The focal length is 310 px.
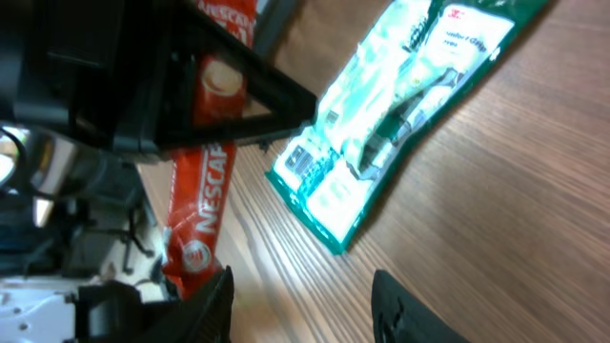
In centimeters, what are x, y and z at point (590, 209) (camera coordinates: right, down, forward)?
(18.8, 2.5, 19.9)

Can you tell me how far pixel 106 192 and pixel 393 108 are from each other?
1.964 meters

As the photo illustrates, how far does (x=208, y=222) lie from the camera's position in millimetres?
142

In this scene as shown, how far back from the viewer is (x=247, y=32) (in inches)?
6.04

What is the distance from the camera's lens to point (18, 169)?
1.407 m

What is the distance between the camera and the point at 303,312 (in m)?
0.328

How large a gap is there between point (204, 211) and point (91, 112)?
2.32 inches

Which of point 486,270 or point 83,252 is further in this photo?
point 83,252

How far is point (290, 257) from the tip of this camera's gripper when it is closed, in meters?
0.271

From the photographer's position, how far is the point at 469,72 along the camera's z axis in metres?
0.257

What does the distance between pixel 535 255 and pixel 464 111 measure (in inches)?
4.86

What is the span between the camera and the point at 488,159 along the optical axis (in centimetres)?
24.4

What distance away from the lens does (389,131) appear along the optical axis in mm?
281

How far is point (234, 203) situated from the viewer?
44.9cm

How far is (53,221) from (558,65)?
2432 millimetres

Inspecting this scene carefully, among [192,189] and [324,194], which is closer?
[192,189]

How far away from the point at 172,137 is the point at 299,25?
1.241ft

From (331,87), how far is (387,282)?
11.76 inches

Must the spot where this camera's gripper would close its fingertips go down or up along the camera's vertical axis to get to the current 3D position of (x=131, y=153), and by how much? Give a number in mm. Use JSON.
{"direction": "up", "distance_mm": 41}

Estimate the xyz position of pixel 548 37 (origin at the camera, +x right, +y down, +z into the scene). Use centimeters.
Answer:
(19.1, -10.3, 23.6)

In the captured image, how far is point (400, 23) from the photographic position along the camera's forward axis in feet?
1.027

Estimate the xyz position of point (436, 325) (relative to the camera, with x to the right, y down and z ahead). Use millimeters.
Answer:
(27, 31, 61)

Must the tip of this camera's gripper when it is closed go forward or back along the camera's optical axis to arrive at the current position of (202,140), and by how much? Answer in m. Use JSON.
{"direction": "forward", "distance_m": 0.037}

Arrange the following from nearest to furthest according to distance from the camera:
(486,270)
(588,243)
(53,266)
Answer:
(588,243), (486,270), (53,266)

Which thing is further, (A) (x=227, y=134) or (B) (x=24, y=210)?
(B) (x=24, y=210)

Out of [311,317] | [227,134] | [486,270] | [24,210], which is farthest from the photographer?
[24,210]

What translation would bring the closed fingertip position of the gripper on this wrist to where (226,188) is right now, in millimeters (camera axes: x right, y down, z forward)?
(-35, -27, 51)
